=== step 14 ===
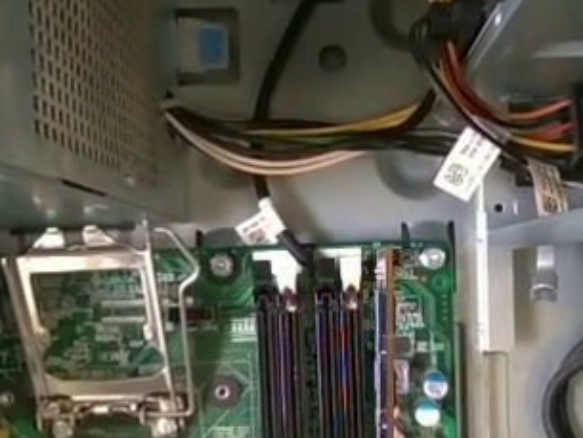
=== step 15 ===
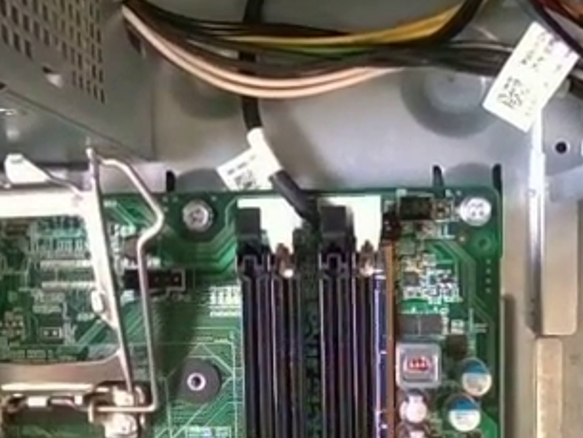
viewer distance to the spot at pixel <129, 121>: 19.1 cm.
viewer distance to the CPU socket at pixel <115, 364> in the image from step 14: 25.9 cm.
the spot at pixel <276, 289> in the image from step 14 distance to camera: 25.3 cm.
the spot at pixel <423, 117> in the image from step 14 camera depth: 25.7 cm.
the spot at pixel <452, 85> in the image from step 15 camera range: 21.0 cm.
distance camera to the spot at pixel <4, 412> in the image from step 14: 26.1 cm.
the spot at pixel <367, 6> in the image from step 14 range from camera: 27.3 cm.
